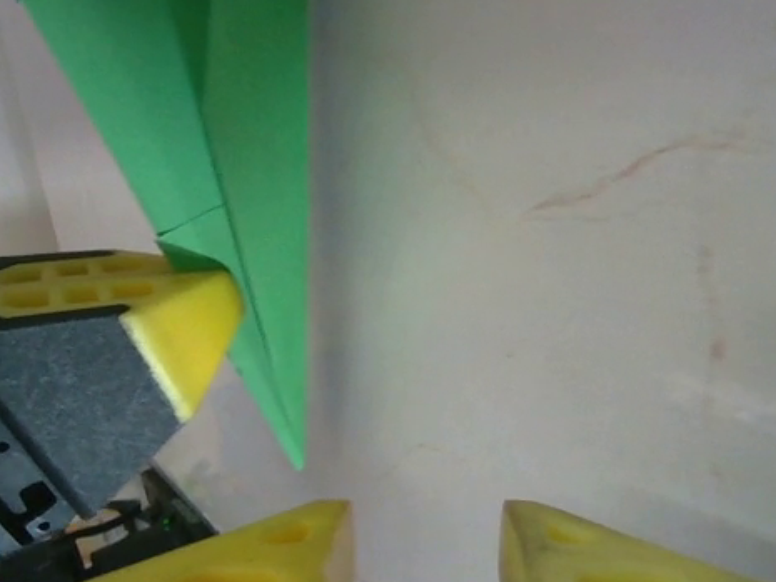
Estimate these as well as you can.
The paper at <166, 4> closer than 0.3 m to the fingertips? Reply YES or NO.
YES
